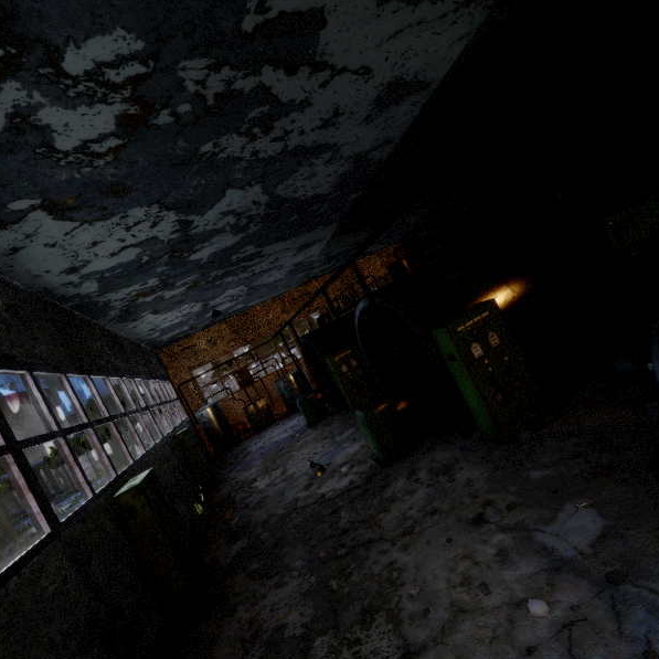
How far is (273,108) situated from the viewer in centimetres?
571

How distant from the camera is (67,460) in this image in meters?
5.60

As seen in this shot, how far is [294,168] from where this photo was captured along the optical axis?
25.9ft

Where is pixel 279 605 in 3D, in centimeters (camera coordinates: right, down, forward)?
(-75, 416, 524)

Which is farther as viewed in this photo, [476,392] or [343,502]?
[343,502]

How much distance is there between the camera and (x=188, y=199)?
6.99m

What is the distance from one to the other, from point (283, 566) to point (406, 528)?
239 centimetres

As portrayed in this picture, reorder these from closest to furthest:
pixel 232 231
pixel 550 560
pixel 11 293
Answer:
pixel 550 560 → pixel 11 293 → pixel 232 231

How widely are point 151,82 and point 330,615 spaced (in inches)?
276

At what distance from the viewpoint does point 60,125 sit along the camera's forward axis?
4188 millimetres

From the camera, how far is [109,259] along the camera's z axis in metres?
7.77

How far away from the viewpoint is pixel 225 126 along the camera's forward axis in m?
5.56

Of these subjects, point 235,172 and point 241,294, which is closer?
point 235,172

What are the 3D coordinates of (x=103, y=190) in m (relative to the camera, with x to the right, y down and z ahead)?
(-3.54, -2.17, 5.58)

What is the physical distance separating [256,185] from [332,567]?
7.46 m

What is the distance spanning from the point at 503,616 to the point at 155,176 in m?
7.48

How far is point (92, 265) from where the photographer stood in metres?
7.62

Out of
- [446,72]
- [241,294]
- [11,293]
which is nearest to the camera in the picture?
[11,293]

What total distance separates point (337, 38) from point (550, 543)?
7014mm

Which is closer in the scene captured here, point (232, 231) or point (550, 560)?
point (550, 560)

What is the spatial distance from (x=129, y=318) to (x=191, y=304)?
2.61 metres

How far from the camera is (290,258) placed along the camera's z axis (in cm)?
1535

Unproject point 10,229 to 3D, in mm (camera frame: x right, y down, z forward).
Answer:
(-4826, -1513, 5400)
